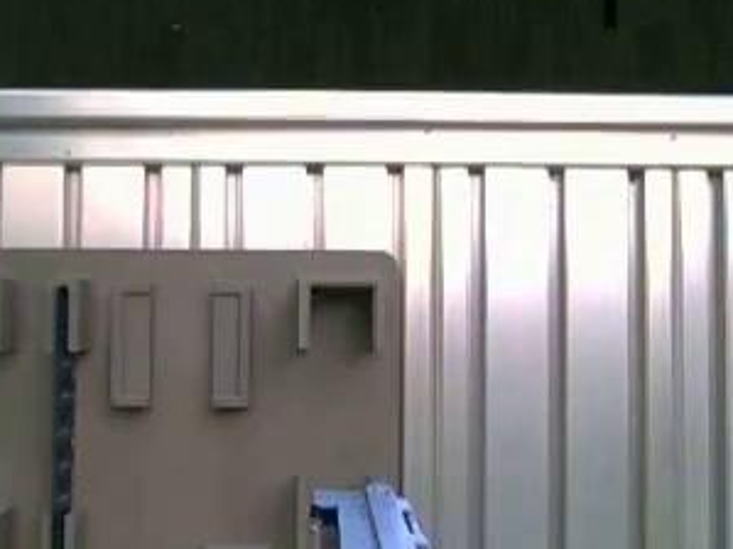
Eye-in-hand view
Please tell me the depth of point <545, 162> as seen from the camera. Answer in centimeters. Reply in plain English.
About 47.9 centimetres from the camera.
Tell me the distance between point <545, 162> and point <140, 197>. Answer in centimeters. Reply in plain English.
About 19.8 centimetres apart.
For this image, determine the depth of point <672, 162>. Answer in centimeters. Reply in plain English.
48.2 centimetres.
